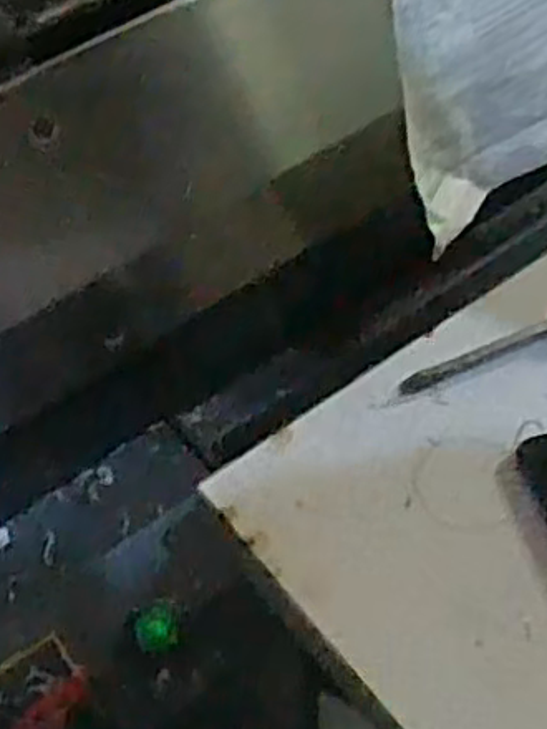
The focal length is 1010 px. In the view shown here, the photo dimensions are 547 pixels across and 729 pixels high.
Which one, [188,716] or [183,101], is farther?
[188,716]

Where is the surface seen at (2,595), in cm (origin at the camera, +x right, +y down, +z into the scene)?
(-15.6, 13.3, 57.1)

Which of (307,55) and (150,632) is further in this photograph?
(150,632)

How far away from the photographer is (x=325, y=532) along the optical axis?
442 mm

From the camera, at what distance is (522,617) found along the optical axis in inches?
16.41

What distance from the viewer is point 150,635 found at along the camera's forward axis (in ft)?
1.873

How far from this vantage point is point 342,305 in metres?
0.682

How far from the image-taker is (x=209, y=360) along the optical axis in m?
0.651

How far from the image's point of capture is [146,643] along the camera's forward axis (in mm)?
570

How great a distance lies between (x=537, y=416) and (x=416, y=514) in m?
0.077

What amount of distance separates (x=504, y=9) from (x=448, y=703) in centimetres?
37.4

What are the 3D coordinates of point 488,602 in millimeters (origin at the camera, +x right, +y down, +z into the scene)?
(87, 97, 421)

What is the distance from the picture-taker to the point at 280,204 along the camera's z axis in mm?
539

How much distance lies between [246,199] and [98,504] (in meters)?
0.207

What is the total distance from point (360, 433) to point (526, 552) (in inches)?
3.51

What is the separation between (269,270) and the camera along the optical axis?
56.2 centimetres

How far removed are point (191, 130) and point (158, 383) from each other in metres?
0.200

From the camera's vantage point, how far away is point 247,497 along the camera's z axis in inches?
17.67

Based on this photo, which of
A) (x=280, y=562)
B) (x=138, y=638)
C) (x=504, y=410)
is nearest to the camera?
(x=280, y=562)

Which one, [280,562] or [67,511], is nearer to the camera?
[280,562]

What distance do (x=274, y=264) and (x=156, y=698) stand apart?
258 millimetres

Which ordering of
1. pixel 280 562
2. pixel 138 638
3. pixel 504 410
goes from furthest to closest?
1. pixel 138 638
2. pixel 504 410
3. pixel 280 562

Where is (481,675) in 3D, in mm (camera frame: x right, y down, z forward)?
(81, 122, 405)
